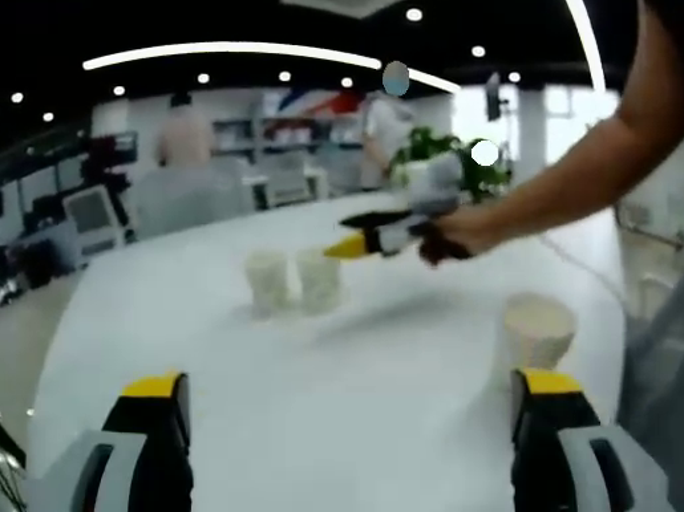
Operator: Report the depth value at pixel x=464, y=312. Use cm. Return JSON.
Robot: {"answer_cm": 38.2}
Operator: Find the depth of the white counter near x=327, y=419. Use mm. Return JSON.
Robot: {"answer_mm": 229}
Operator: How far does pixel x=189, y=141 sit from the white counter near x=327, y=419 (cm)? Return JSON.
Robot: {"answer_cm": 227.4}
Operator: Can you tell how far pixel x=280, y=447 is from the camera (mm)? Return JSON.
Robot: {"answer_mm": 198}
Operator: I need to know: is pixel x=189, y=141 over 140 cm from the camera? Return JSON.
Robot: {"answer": true}
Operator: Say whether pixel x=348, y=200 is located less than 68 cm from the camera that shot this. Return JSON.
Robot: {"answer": false}
